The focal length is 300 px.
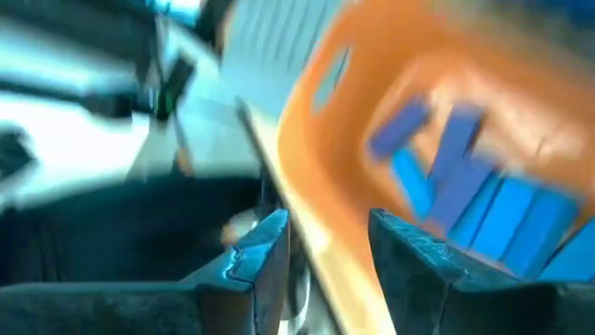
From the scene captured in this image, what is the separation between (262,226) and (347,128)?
0.252m

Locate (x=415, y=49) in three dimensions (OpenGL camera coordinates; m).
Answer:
(0.111, 0.118, -0.295)

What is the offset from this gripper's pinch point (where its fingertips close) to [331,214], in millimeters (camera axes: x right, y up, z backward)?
(18, -26, -186)

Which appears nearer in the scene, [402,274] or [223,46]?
[402,274]

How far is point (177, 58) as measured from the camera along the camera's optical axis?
65.4 centimetres

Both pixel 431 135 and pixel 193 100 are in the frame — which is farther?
pixel 193 100

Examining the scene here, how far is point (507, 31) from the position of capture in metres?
0.262

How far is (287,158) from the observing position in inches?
11.91

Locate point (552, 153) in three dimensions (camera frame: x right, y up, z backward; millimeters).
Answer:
(203, 13, -241)

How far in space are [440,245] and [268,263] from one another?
4.2 cm

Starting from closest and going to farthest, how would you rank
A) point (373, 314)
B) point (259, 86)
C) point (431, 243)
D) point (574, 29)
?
point (431, 243) → point (574, 29) → point (373, 314) → point (259, 86)

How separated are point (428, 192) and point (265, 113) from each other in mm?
289

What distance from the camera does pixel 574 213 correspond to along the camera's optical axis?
9.10 inches

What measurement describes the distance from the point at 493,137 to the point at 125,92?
26.52 inches

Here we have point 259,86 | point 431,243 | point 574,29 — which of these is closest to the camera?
point 431,243

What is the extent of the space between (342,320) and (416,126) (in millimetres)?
259

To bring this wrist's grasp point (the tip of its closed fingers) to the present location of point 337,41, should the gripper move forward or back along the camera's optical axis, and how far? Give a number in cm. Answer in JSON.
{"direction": "forward", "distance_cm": 14.2}

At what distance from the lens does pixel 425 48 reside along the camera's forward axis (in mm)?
298

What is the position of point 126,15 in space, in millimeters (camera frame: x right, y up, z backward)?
(-291, 256, -495)

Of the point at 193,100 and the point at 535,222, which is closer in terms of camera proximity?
the point at 535,222

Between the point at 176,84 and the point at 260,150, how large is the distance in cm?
32.5

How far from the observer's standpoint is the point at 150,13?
51.1 centimetres

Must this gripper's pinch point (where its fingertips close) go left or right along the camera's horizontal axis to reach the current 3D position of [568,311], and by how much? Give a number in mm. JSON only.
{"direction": "right", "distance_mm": 21}

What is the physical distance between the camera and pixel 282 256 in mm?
85

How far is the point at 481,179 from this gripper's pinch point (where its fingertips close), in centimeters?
21.6

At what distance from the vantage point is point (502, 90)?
0.265 metres

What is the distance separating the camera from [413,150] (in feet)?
1.040
